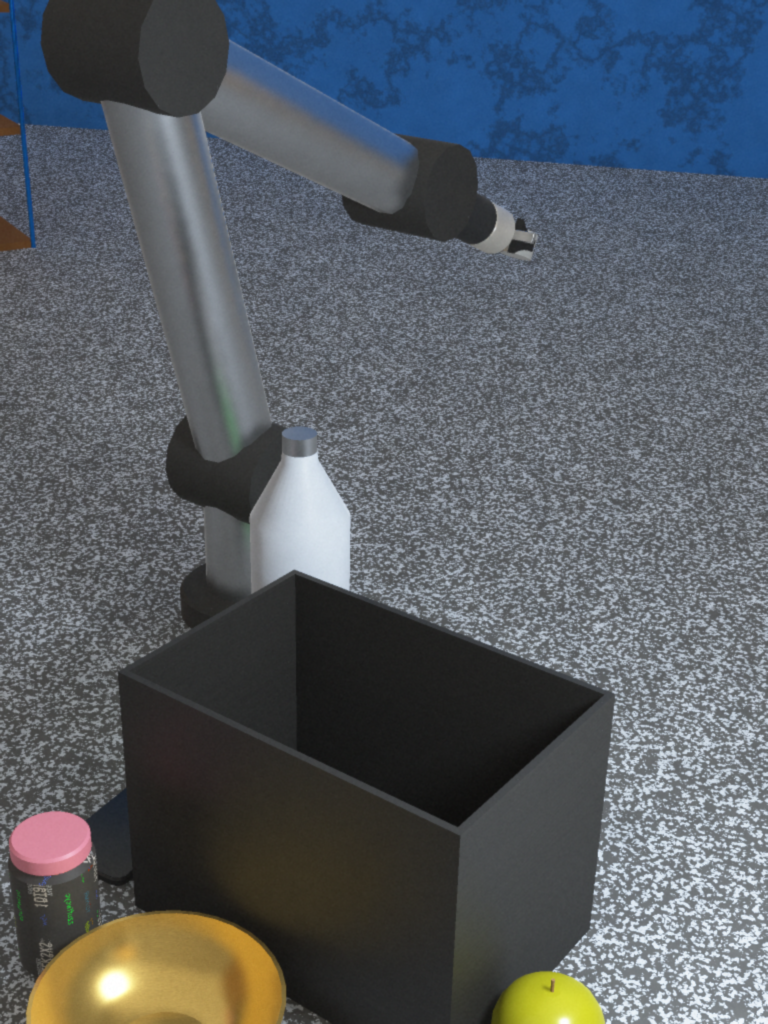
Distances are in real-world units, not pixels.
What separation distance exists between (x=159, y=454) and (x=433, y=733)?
89.7cm

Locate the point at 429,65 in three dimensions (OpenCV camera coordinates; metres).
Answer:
(0.116, -1.142, 3.600)

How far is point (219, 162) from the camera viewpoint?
11.659 ft

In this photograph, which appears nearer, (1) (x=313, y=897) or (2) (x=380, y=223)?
(1) (x=313, y=897)

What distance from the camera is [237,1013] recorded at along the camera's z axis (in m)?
1.005

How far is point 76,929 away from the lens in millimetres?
1028

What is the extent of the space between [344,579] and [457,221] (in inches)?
21.13

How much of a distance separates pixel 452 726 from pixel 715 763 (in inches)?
12.82

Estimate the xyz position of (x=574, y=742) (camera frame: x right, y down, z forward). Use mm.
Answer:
(132, 159, 973)

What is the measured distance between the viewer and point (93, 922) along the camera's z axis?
1041 mm

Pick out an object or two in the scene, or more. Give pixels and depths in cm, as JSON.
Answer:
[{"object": "jar", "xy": [52, 885], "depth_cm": 100.2}]

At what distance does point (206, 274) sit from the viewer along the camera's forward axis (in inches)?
50.56

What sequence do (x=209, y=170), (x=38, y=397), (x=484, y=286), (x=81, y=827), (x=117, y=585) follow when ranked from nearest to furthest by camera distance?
(x=81, y=827), (x=209, y=170), (x=117, y=585), (x=38, y=397), (x=484, y=286)

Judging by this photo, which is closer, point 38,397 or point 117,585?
point 117,585

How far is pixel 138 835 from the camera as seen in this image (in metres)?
1.082

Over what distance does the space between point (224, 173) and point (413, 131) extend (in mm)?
551

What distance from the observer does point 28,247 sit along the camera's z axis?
281.6cm

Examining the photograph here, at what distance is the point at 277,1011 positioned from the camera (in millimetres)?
966
